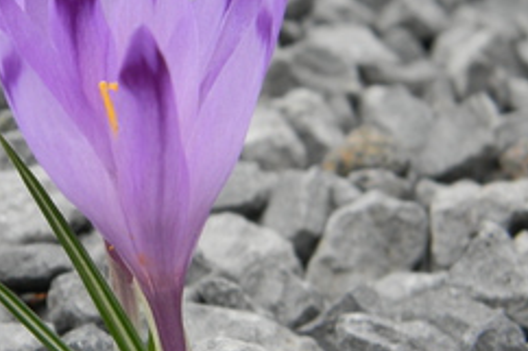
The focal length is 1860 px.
The camera sees the green leaf @ (108, 304) at a depth of 300 mm.
Relative to the camera, the purple crocus flower sits at a depth of 269 mm.
Of the crocus petal @ (151, 164) and the point at (400, 184), the camera is farther from the point at (400, 184).
Between the crocus petal @ (151, 164) and the green leaf @ (108, 304), the distance is 34 mm.
